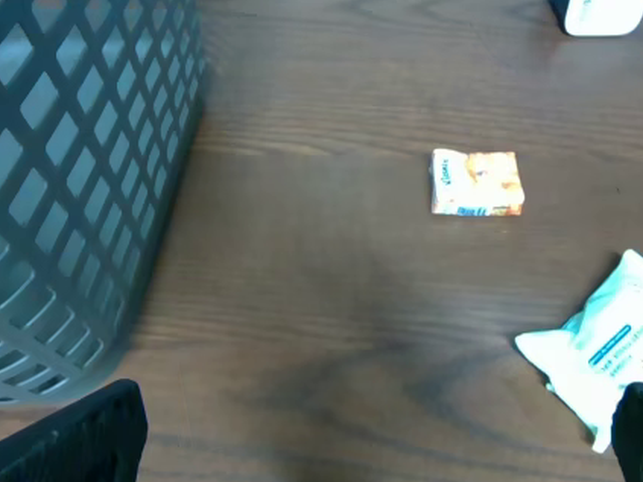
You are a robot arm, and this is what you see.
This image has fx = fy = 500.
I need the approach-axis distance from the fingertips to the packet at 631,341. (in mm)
193 mm.
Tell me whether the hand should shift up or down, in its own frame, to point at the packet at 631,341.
Move down.
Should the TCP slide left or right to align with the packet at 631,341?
It's right for the packet at 631,341.
